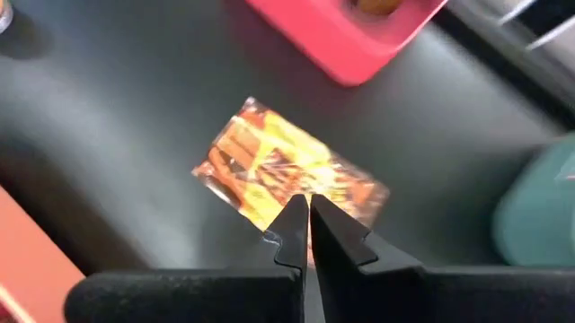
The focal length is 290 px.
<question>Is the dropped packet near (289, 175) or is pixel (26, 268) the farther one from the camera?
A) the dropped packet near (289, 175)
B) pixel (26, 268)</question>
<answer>A)</answer>
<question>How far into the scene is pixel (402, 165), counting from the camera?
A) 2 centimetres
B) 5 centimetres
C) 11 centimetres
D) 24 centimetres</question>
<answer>D)</answer>
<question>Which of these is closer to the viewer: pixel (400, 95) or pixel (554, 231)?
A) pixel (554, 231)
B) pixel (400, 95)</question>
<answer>A)</answer>
